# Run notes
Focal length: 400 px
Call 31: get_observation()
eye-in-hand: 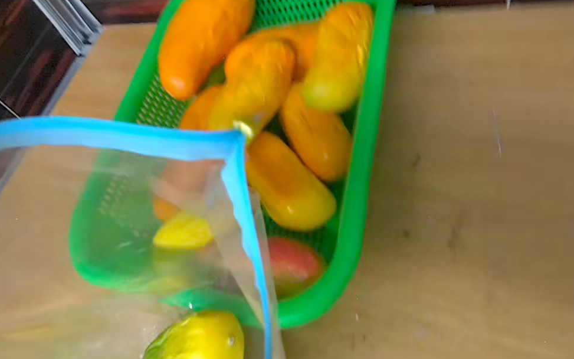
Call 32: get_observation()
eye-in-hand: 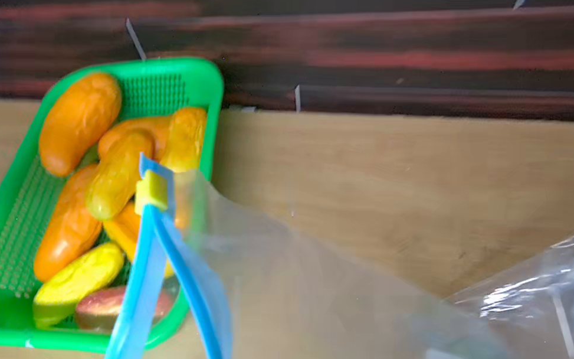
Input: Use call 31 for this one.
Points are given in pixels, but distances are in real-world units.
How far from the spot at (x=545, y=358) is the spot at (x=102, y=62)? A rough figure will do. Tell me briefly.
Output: Roughly 0.66 m in a straight line.
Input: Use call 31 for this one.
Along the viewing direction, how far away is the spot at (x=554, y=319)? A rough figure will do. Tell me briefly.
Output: Maybe 0.31 m.
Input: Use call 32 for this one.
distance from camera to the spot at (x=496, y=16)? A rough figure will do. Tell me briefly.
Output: Maybe 0.46 m.
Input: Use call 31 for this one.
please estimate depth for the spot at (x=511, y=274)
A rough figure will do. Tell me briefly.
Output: I'd say 0.33 m.
